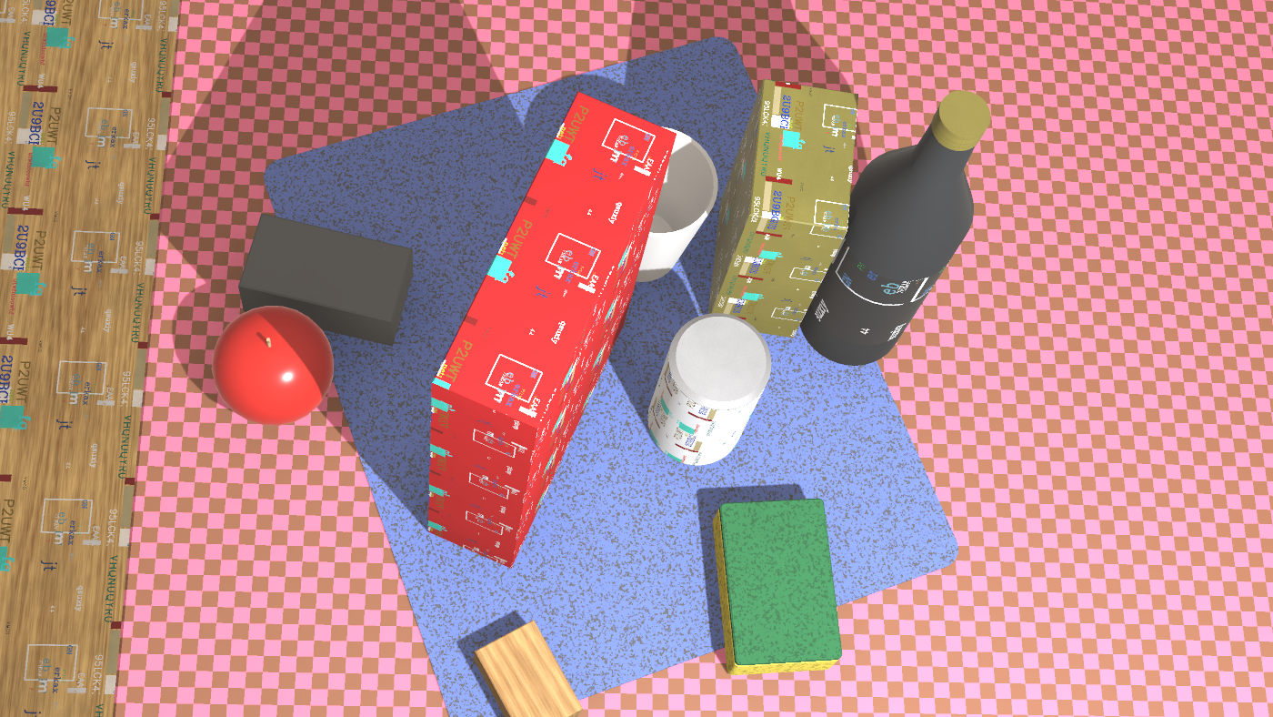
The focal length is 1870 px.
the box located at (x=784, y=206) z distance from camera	1.16 meters
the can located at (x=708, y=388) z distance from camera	1.17 meters
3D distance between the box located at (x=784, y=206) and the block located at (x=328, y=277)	0.32 meters
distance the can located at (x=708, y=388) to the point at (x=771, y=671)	0.20 meters
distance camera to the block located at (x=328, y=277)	1.25 meters
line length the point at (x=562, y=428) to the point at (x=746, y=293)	0.19 meters
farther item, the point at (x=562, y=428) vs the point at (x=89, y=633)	the point at (x=89, y=633)
